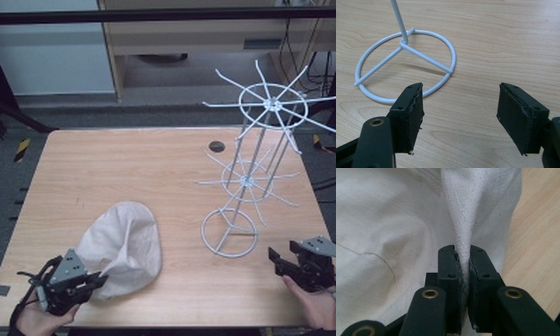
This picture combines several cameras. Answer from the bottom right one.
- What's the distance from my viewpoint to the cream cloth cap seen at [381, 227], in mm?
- Around 186 mm.
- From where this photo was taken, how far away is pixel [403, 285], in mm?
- Close to 173 mm.
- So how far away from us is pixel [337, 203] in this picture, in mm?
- I'd say 186 mm.
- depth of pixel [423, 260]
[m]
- Approximately 0.180 m.
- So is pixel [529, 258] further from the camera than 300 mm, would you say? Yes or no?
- No.
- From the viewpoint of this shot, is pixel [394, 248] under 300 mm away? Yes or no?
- Yes.
